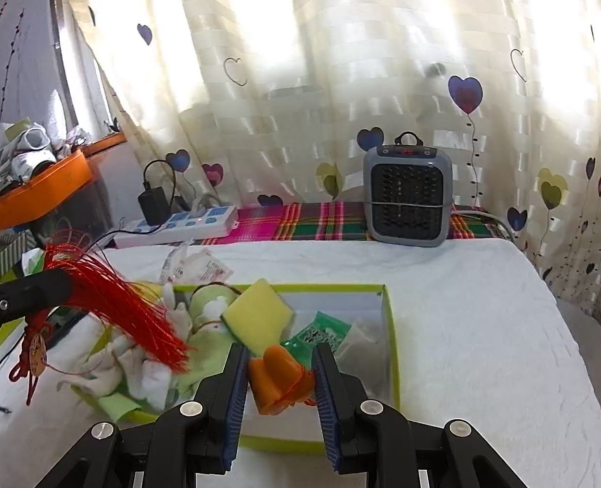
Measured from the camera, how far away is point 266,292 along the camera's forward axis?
25.5 cm

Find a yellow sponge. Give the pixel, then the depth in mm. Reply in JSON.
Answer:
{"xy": [258, 313], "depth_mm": 233}

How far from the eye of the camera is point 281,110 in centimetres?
45.9

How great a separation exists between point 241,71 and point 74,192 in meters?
0.432

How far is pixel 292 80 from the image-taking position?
1.448 ft

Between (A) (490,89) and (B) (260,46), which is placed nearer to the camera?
(A) (490,89)

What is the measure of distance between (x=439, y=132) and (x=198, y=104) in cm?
42.6

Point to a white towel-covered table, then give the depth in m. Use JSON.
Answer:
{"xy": [471, 340], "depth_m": 0.233}

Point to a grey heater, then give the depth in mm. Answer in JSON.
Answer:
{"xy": [406, 203], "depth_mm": 359}

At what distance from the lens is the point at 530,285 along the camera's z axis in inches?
10.72

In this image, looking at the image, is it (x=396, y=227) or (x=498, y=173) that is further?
(x=498, y=173)

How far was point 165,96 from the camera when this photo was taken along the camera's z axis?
0.449 meters

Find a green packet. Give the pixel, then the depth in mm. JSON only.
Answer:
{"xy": [318, 334], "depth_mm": 239}

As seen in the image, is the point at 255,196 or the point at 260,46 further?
the point at 255,196

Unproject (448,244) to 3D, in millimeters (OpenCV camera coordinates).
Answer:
(205, -4, 374)

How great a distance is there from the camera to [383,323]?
25.6 centimetres

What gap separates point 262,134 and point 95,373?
42.2 centimetres

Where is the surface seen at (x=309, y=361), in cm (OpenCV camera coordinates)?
(0.8, 9.3, 22.1)

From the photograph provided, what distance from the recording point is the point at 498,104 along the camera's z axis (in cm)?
35.2

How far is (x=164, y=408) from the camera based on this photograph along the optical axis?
0.620 feet

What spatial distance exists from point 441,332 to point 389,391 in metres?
0.091

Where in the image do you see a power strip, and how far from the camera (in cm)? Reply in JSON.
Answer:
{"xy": [178, 227], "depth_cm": 49.3}

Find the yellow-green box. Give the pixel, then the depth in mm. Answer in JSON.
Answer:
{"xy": [392, 340], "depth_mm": 215}
